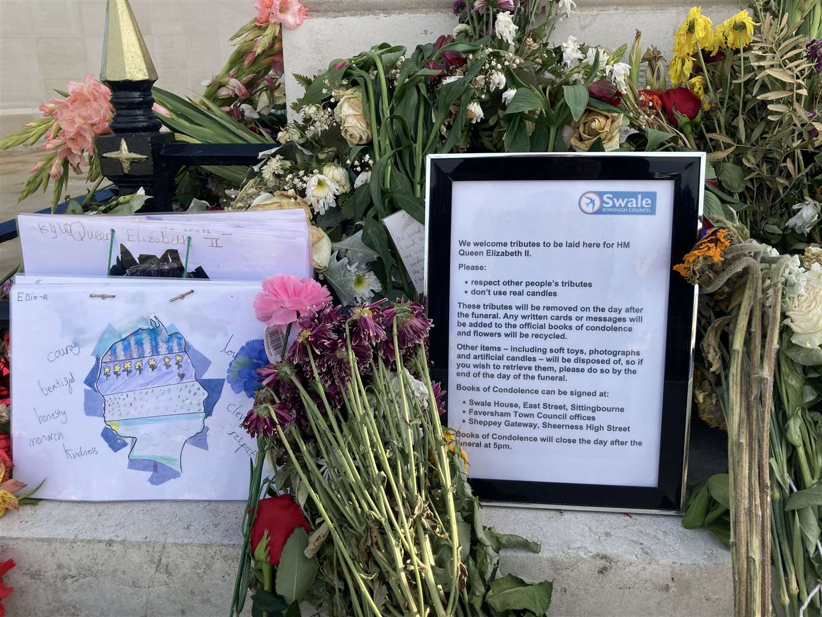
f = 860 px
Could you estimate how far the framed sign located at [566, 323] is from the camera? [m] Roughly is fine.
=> 0.83
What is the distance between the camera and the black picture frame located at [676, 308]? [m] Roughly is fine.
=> 0.81
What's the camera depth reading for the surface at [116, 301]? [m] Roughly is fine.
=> 0.87
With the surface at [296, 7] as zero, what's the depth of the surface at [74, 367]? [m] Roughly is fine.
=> -0.17
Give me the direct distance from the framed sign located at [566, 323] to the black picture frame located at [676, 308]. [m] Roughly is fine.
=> 0.10
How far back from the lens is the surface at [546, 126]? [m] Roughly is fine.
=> 0.93
